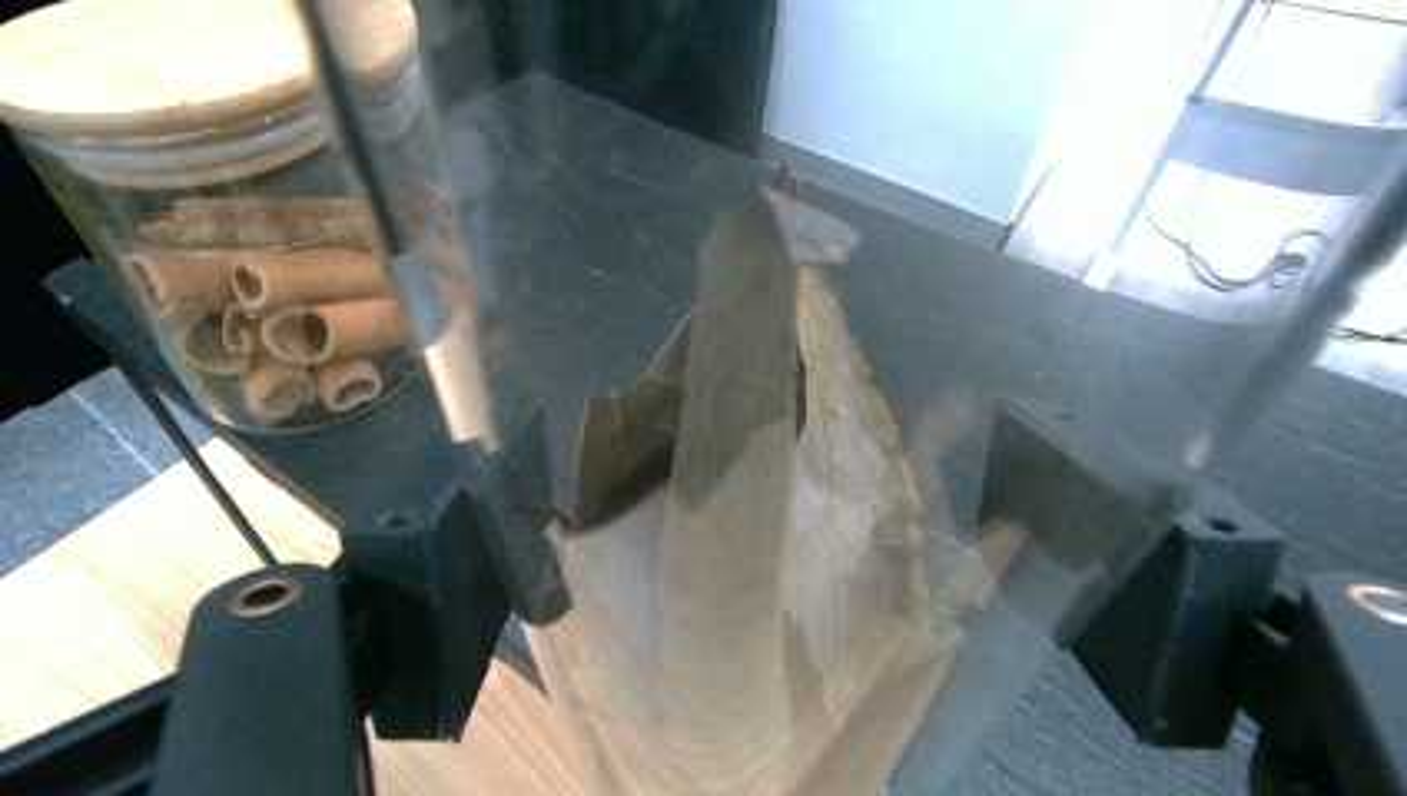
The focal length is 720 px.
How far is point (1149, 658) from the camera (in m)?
0.075
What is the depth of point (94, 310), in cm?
20.9
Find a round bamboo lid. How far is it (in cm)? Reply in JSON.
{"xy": [121, 67], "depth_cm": 12.8}
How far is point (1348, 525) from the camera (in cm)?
17.2
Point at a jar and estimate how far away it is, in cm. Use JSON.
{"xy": [157, 107], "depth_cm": 12.2}
